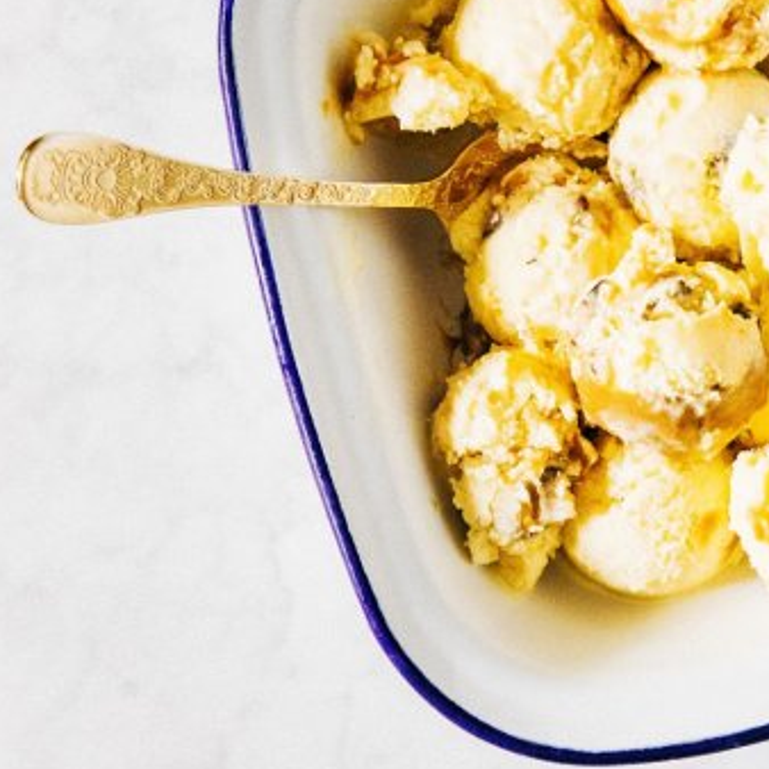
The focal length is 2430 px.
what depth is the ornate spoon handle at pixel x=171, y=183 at About 22.2 inches from the camera.
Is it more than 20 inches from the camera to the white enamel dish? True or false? true
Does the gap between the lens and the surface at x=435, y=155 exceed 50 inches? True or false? false
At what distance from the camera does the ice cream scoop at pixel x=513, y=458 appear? Around 23.3 inches.
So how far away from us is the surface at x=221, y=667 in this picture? The depth is 26.5 inches.
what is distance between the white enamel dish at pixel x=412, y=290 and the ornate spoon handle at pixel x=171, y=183 They're about 3.1 inches apart.
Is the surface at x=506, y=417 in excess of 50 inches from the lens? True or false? false
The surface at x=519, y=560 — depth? Its depth is about 24.0 inches.
